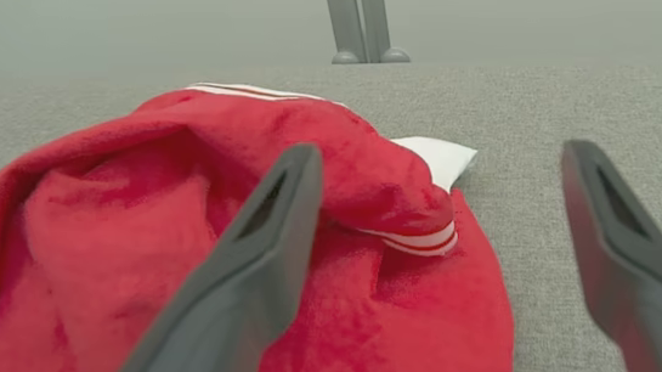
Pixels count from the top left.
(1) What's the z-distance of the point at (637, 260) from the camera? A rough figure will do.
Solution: 3 inches, roughly.
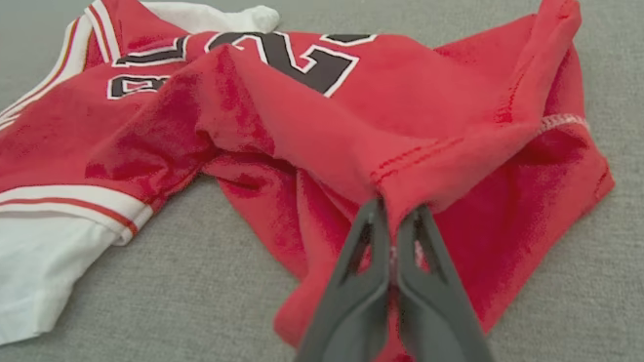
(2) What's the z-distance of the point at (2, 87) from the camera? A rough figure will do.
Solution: 17 inches, roughly.
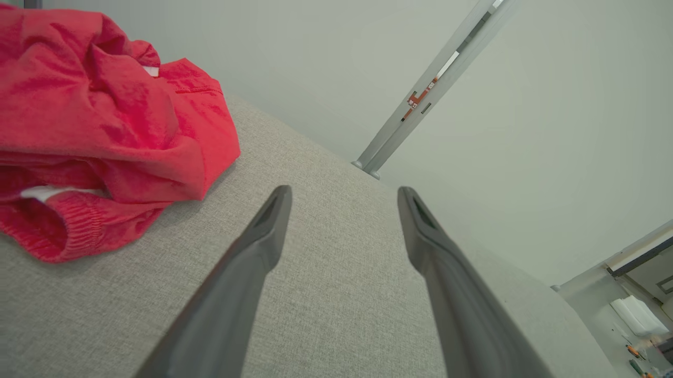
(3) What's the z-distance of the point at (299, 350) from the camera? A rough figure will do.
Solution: 8 inches, roughly.
